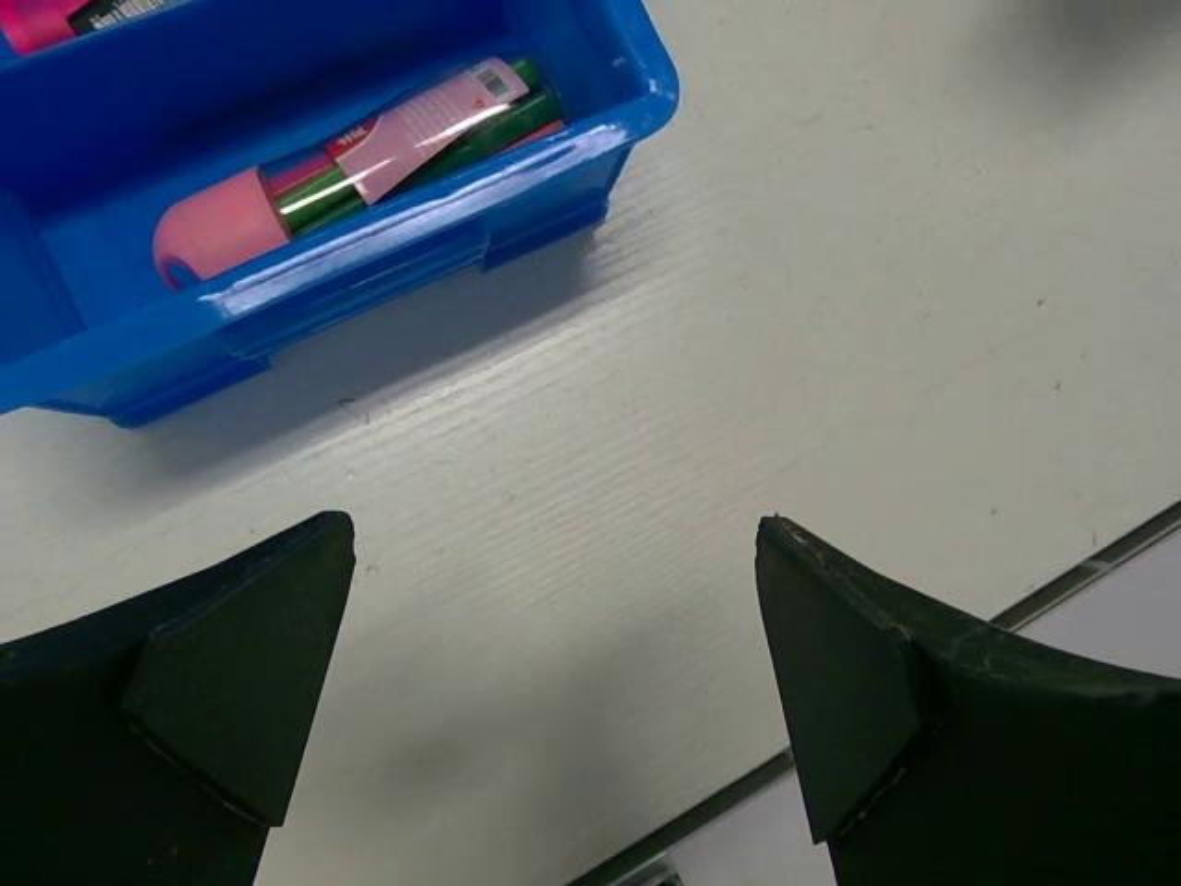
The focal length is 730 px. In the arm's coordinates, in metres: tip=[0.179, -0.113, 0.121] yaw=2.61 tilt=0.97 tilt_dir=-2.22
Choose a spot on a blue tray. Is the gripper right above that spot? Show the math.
Blue tray: at (133, 115)
Spot straight below the gripper: (511, 521)
Offset right in the image ≈ -0.122 m
Offset up in the image ≈ 0.126 m
Image right, in the arm's axes = (cos(yaw), sin(yaw)) = (cos(2.61), sin(2.61)) = (-0.862, 0.507)
Image up, in the arm's axes = (-sin(yaw), cos(yaw)) = (-0.507, -0.862)
Move = offset right × image right + offset up × image up = -0.122 × (-0.862, 0.507) + 0.126 × (-0.507, -0.862) = (0.041, -0.170) m
Goal = tip + move = (0.179, -0.113) + (0.041, -0.170) = (0.220, -0.283) m
Distance to move = √(0.041² + (-0.170)²) = 0.175 m
Lined up (within 0.02 m)? 0.175 ≥ 0.02, so no
